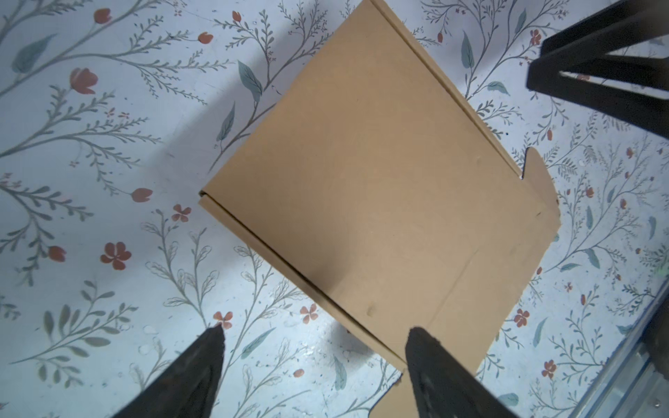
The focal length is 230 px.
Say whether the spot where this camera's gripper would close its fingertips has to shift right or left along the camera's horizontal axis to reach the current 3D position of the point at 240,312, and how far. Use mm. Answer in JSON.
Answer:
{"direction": "left", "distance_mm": 55}

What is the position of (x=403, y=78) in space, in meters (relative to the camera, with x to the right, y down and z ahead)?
(0.052, -0.072, 0.141)

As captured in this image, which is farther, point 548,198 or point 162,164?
point 548,198

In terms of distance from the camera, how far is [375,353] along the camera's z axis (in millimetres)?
189

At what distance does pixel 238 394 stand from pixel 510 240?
222mm

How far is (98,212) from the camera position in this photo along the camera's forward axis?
14.7cm

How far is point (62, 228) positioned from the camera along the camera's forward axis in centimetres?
14.3

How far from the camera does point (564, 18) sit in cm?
24.5

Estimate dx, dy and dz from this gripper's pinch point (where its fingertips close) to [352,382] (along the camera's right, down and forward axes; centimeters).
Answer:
(2.7, 8.0, 8.9)

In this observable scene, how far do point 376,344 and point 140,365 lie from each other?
0.494 feet

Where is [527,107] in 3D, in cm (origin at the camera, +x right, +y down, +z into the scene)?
(21.0, -9.3, 23.4)

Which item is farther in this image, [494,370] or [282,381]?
[494,370]

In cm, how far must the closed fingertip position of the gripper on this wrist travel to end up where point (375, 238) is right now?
6.1

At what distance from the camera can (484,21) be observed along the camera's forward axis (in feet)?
0.721

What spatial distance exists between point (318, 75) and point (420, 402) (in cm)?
14.6

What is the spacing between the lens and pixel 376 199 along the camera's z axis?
5.34 inches

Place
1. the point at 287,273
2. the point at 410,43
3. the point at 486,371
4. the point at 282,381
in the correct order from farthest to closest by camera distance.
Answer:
the point at 486,371, the point at 282,381, the point at 410,43, the point at 287,273

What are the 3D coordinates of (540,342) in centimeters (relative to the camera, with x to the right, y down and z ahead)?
(22.3, 12.8, 23.4)

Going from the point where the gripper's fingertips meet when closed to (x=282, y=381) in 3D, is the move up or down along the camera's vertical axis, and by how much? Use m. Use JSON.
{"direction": "down", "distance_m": 0.070}

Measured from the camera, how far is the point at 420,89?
0.145 metres

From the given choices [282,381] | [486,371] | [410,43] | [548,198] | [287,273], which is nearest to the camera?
[287,273]

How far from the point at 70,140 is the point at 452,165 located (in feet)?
0.790

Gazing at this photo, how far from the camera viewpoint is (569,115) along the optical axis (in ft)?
0.817

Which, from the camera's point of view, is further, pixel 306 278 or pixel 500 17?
pixel 500 17

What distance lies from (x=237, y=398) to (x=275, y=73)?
0.220 metres

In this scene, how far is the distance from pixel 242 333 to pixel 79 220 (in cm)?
12.3

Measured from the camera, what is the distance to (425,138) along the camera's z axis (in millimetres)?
146
